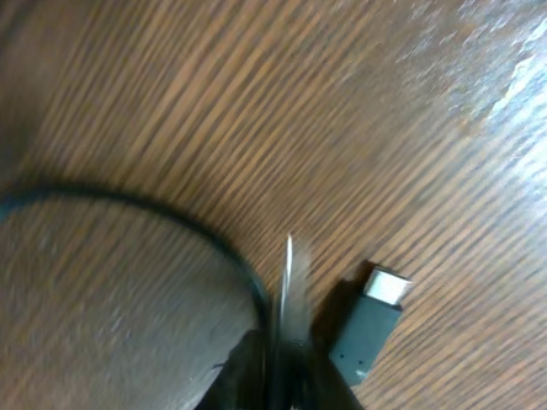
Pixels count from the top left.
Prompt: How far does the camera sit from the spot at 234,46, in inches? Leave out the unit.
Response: 3.0

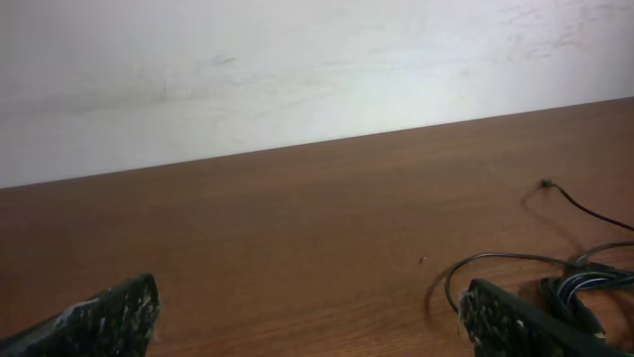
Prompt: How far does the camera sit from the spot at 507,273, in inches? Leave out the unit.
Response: 12.4

